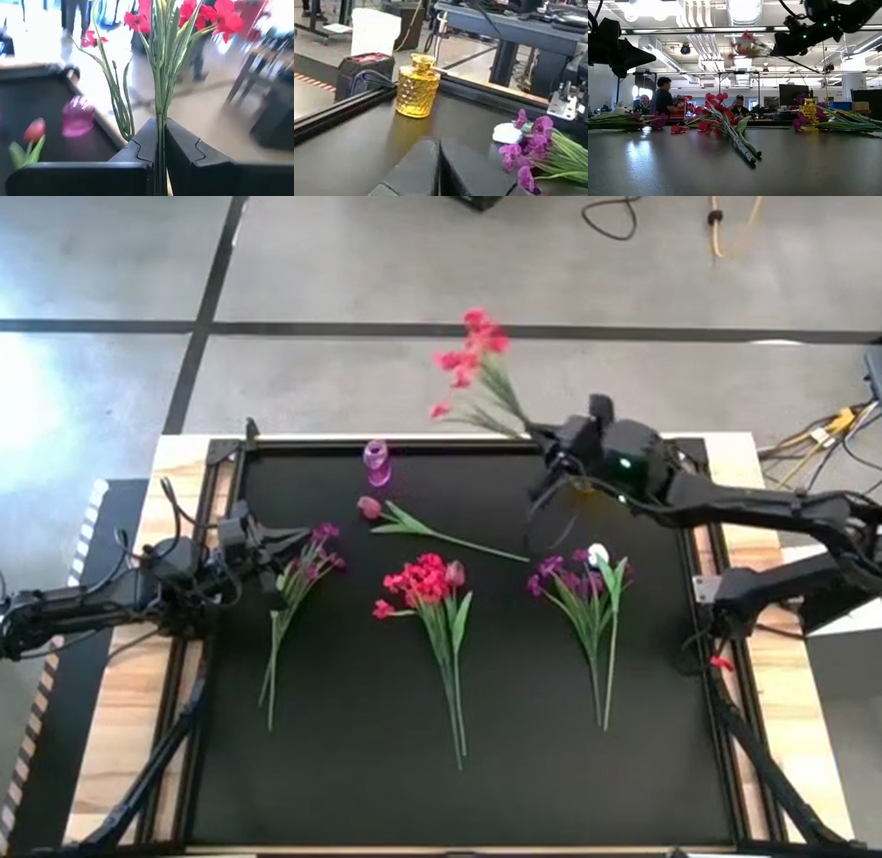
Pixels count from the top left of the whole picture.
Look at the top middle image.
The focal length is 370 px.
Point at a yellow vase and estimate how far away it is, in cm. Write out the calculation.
Position in the image: (416, 87)
Opposite edges: (413, 118), (422, 53)
Span in the image = √((422 - 413)² + (118 - 53)²) = 66 px
Physical span ≈ 11.2 cm
Distance from the camera = focal length × physical span / span in the image = 370 × 11.2 / 66 = 62.8 cm
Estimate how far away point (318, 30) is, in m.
4.38
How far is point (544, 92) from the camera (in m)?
1.10
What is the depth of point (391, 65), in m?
2.88
